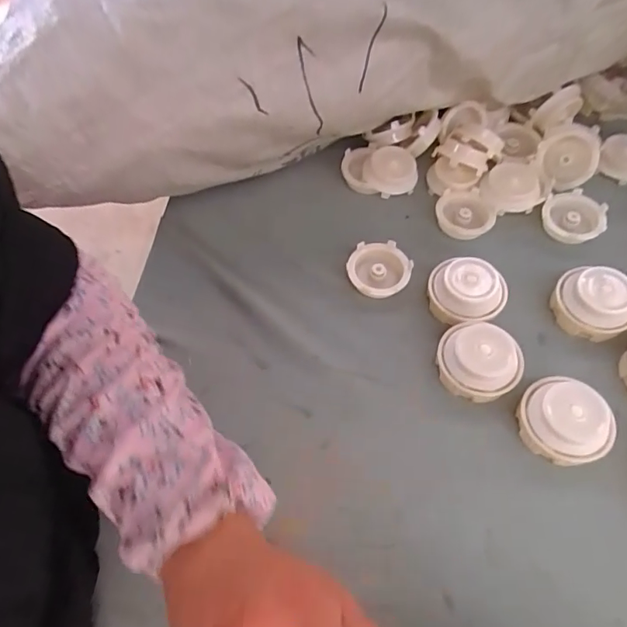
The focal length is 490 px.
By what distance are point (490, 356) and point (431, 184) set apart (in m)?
0.21

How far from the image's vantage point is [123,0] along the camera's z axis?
364 millimetres

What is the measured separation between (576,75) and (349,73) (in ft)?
0.82

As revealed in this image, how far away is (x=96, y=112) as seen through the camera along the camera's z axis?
38.1cm

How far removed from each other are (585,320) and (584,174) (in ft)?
0.55

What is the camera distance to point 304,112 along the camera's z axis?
416mm

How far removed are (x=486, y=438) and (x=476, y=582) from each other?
0.335ft

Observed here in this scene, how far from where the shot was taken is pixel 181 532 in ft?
0.77

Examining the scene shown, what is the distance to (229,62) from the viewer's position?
1.232 feet

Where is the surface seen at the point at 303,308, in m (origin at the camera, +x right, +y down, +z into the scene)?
(-0.009, -0.004, 0.433)

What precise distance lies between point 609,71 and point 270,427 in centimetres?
49.4

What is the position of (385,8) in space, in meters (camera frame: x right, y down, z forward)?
(0.054, -0.230, 0.386)

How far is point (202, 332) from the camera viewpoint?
0.42 m

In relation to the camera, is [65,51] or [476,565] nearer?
[476,565]

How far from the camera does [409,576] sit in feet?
1.07

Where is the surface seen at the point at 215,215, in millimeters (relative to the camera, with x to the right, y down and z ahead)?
(-98, -97, 489)

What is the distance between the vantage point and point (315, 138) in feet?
1.50

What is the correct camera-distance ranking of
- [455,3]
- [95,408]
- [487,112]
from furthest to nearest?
1. [487,112]
2. [455,3]
3. [95,408]

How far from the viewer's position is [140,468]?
0.872 ft

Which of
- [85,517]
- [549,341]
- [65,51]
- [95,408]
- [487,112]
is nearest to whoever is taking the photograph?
[95,408]

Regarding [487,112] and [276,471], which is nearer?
[276,471]

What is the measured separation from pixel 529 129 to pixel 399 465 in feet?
1.29

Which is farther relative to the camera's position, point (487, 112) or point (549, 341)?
point (487, 112)
